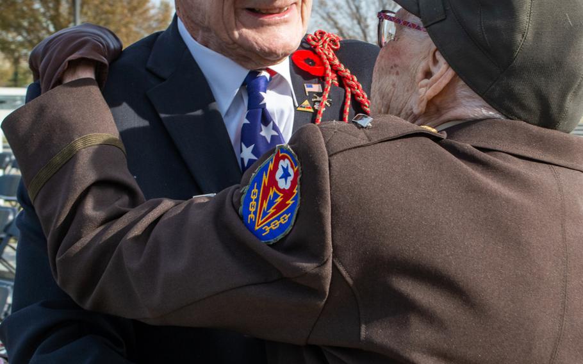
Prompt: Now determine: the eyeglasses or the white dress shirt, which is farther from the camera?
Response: the white dress shirt

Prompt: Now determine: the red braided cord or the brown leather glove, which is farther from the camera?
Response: the red braided cord

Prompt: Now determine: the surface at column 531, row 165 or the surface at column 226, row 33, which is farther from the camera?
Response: the surface at column 226, row 33

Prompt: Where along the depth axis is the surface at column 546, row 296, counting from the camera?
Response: about 0.925 m

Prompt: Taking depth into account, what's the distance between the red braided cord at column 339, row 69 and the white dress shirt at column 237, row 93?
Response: about 0.160 m

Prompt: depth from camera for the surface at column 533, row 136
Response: about 0.967 m

